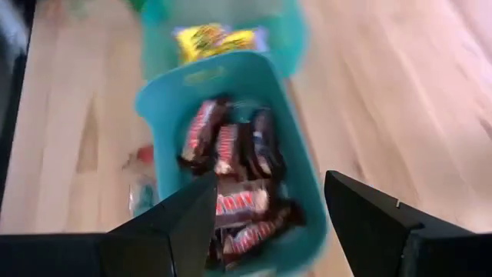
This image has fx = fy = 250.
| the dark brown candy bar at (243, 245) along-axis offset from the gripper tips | 8.1 centimetres |
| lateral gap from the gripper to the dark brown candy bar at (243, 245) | left: 1.8 centimetres |
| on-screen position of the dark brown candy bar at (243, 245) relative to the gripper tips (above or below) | below |
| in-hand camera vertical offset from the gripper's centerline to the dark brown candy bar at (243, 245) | down: 11.3 centimetres |
